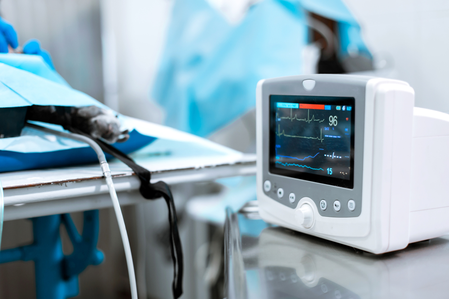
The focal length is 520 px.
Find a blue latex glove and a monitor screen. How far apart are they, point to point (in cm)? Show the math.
Blue latex glove: pixel (38, 51), depth ≈ 97.8 cm
Monitor screen: pixel (312, 139), depth ≈ 75.4 cm
Gap across the image ≈ 50.6 cm
Depth gap = 97.8 - 75.4 = 22.4 cm
Straight-line distance = √(gap across the image² + depth gap²) = √(50.6² + 22.4²) = 55.3 cm
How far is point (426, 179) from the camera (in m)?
0.724
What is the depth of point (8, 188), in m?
0.721
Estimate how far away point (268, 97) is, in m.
0.814
